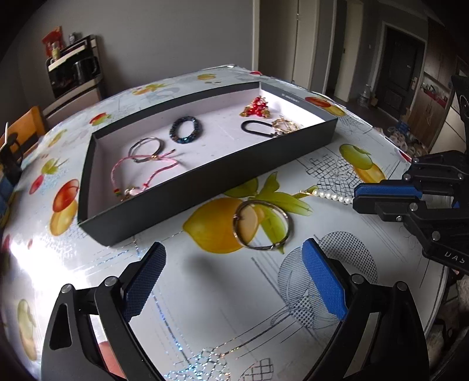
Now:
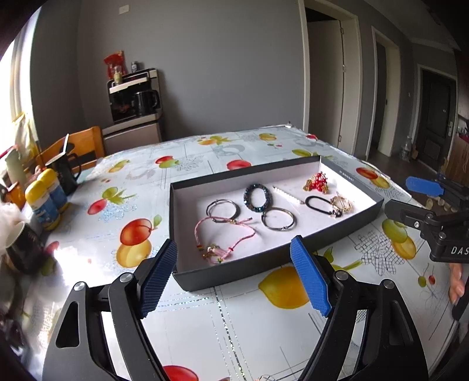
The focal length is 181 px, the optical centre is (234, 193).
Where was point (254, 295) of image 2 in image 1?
[179, 240]
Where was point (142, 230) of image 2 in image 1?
[70, 192]
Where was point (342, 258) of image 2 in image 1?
[292, 184]
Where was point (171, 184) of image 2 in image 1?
[93, 133]
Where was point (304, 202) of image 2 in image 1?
[240, 127]
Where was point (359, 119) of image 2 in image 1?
[313, 64]
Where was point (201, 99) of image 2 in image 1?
[142, 56]
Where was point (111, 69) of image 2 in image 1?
[49, 47]
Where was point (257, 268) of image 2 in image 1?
[177, 203]
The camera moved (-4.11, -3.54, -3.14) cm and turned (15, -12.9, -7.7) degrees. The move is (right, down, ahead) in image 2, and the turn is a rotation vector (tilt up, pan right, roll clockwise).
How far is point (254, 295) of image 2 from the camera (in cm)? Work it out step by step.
Match in image 1: (179, 240)
Lens distortion: too large to triangulate
Estimated depth ≈ 16.0 cm
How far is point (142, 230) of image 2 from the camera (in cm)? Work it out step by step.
Match in image 1: (70, 192)
Lens distortion: too large to triangulate
Estimated depth ≈ 24.7 cm
